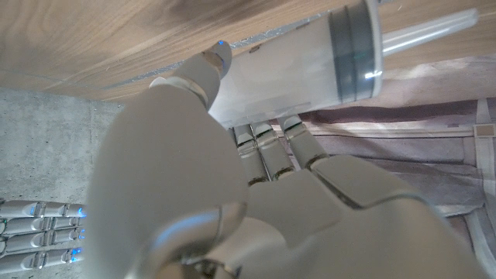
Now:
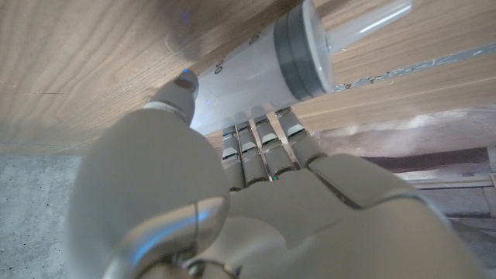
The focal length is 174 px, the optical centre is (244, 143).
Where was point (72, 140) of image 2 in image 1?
[63, 70]
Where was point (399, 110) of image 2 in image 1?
[402, 54]
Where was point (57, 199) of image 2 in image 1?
[56, 138]
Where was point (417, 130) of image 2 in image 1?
[415, 81]
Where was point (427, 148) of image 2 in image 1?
[421, 99]
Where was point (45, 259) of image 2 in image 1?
[52, 191]
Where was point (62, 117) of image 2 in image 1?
[50, 30]
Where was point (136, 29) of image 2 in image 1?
out of view
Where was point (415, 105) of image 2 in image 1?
[419, 47]
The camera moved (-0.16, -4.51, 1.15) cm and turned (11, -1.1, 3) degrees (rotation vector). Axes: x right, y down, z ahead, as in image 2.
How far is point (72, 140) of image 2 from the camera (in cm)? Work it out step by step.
Match in image 1: (63, 70)
Lens distortion: small, but non-square pixels can throw off triangulation
Depth ≈ 40.1 cm
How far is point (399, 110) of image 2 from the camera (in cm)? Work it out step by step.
Match in image 1: (402, 54)
Lens distortion: small, but non-square pixels can throw off triangulation
Depth ≈ 32.3 cm
